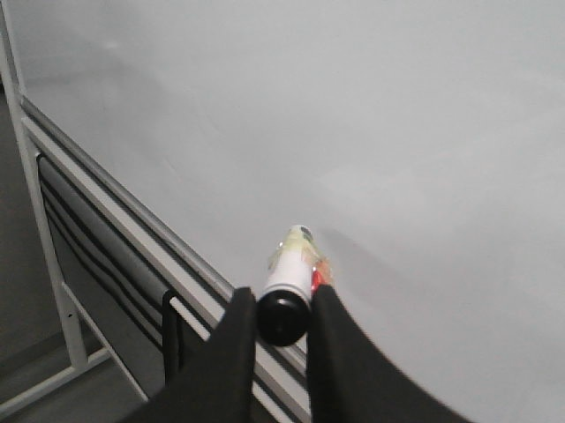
how far is it pixel <139, 131> to pixel <278, 40>
Measure in centimetres. Leave out the unit.
Answer: 21.3
dist pixel <132, 177> to pixel <226, 357> in centimetres? Leave out the unit.
Answer: 41.9
Pixel <359, 267> — depth in centimetres? Leave out the unit.
Answer: 26.9
Farther one, pixel <278, 40> or pixel <491, 48>?
Answer: pixel <278, 40>
depth of pixel <132, 177>
Measure in centimetres. Leave out the unit.
Answer: 46.6
I need the actual distance from pixel <359, 267> to pixel <200, 303>, not the on-screen one. Measure in centimetres. Leave out the unit.
Answer: 22.2
Say the depth of pixel <226, 357>. Measure in centimetres. Leave out the unit.
Answer: 7.9
